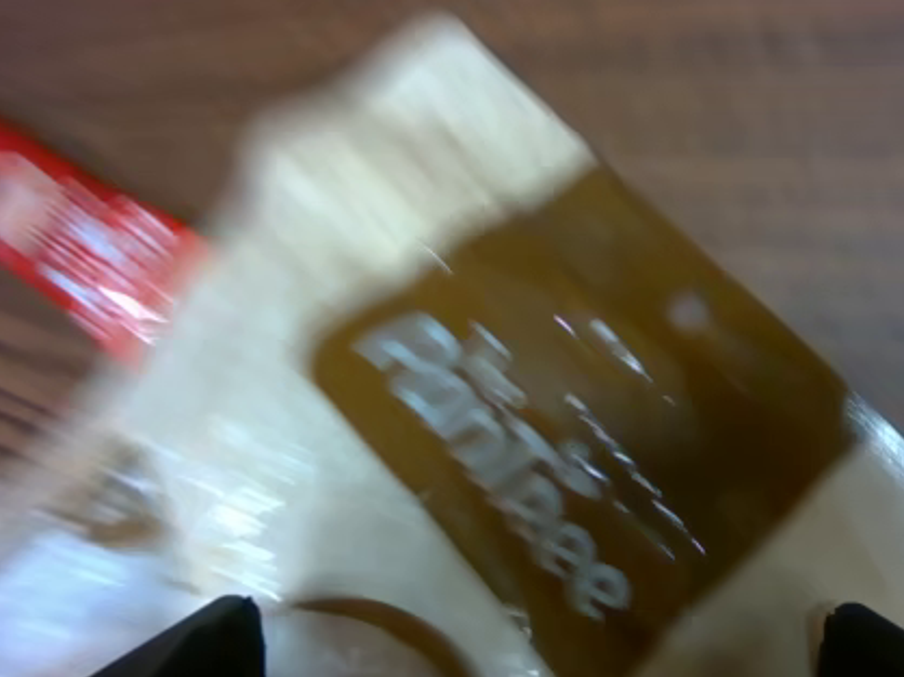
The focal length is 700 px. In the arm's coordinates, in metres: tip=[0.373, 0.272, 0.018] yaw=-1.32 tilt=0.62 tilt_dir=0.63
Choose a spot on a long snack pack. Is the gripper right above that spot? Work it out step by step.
Long snack pack: at (470, 433)
Going straight down, the gripper lands at: (545, 637)
Gap right in the image ~ -0.013 m
Gap up in the image ~ 0.028 m
Image right, in the arm's axes = (cos(yaw), sin(yaw)) = (cos(-1.32), sin(-1.32)) = (0.248, -0.969)
Image up, in the arm's axes = (-sin(yaw), cos(yaw)) = (0.969, 0.248)
Move = gap right * image right + gap up * image up = -0.013 * (0.248, -0.969) + 0.028 * (0.969, 0.248) = (0.024, 0.020) m
New position = tip + move = (0.373, 0.272) + (0.024, 0.020) = (0.397, 0.292) m
Length of the move = sqrt(0.024**2 + 0.020**2) = 0.031 m
Lined up (within 0.02 m)? 0.031 >= 0.02, so no
